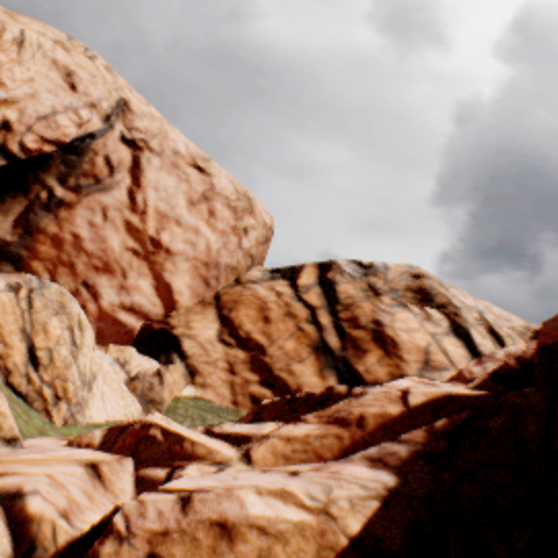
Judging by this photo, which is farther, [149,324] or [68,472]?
[149,324]

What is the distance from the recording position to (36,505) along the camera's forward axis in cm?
1502

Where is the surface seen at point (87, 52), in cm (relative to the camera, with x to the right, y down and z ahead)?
(-1385, -1628, 4407)

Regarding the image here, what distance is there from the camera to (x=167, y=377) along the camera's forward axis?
120 feet

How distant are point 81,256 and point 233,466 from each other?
80.4 ft

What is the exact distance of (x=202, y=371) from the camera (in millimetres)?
39074

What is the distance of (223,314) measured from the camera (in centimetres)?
4276

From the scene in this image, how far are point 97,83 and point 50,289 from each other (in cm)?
1597

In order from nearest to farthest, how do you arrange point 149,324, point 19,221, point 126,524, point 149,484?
point 126,524
point 149,484
point 19,221
point 149,324

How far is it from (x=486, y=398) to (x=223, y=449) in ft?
25.8

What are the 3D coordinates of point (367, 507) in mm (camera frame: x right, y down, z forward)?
(1588, 4357, 14397)

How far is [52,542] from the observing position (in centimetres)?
1425

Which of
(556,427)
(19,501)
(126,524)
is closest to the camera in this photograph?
(126,524)

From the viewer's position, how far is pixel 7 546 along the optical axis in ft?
46.9

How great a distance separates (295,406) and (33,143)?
22846mm

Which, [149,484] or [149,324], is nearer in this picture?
[149,484]

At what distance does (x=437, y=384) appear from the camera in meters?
23.0

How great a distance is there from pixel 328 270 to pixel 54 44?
77.5 ft

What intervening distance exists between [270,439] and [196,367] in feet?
64.4

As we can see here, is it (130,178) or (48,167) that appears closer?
(48,167)

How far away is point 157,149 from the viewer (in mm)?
42971

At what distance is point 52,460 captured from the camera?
18.4 m

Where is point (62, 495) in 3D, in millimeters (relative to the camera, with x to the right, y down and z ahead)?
(-5184, 4963, 15955)
